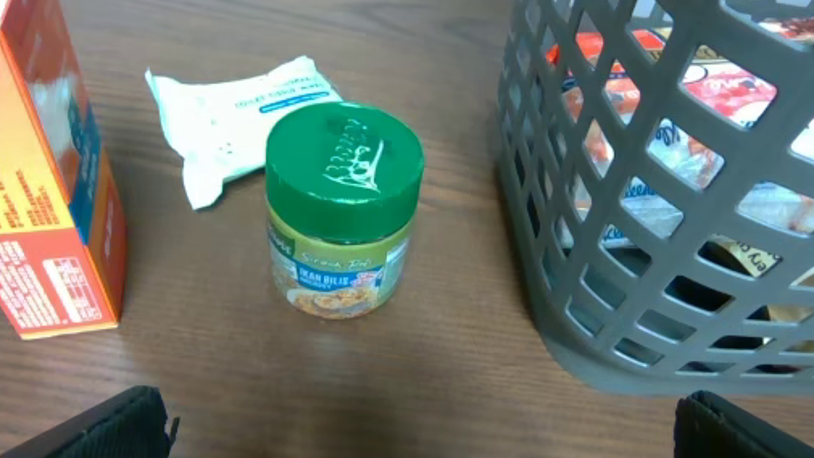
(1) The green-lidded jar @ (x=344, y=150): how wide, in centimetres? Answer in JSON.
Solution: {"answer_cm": 6.0}
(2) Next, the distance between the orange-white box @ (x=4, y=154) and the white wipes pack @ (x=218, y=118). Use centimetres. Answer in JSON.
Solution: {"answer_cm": 13.5}
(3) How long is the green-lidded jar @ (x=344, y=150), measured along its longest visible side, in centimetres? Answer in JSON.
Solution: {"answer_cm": 10.0}
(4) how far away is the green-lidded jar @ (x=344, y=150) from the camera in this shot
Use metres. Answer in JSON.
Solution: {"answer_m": 0.216}
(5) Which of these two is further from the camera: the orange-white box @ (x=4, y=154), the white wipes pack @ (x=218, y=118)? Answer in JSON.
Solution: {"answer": "white wipes pack"}
